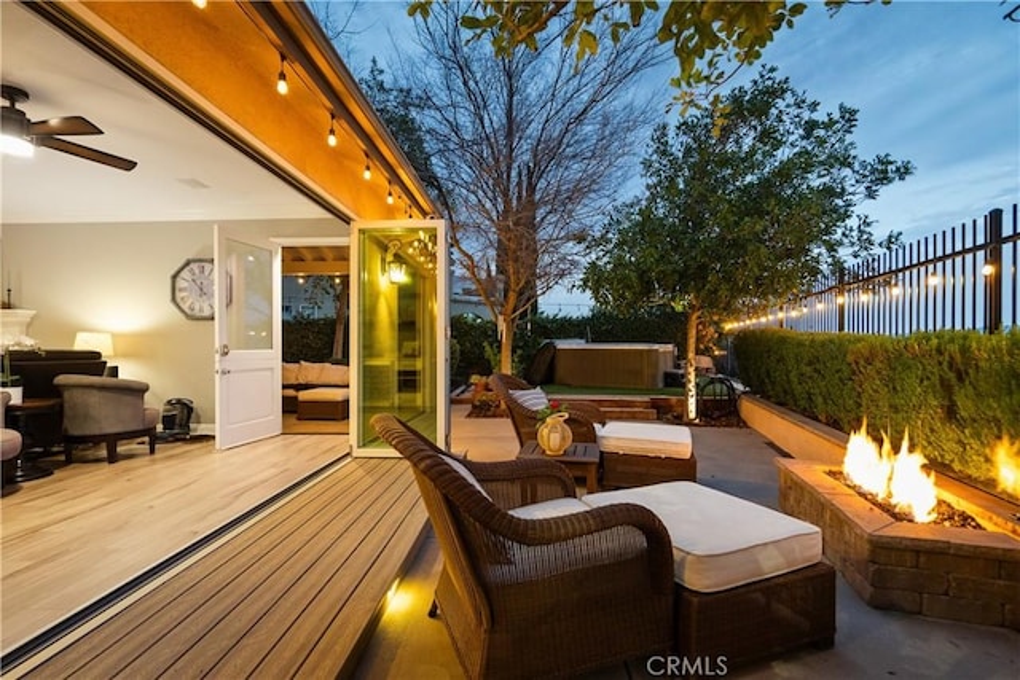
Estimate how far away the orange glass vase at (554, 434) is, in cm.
340.4
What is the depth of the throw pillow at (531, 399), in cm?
410.5
